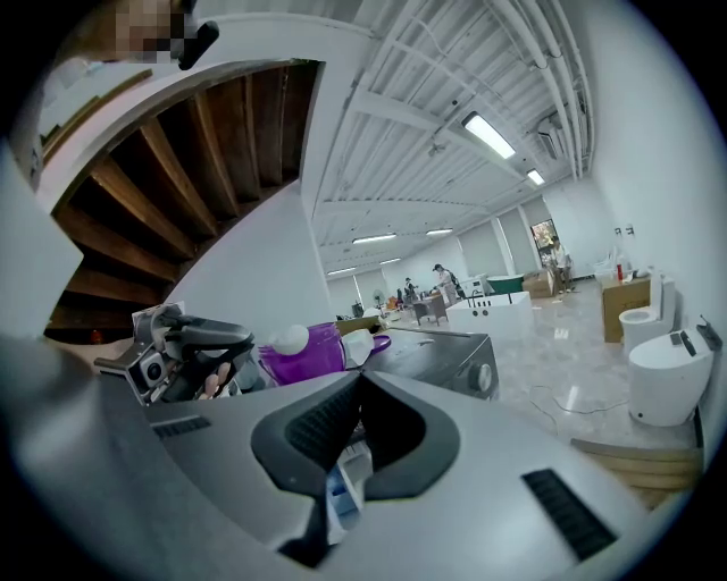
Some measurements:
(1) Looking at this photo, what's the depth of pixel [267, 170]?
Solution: 4.2 ft.
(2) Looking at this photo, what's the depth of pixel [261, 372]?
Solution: 4.0 ft.
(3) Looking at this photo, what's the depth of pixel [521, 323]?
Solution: 6.4 ft.
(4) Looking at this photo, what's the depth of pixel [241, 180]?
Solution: 3.6 ft.
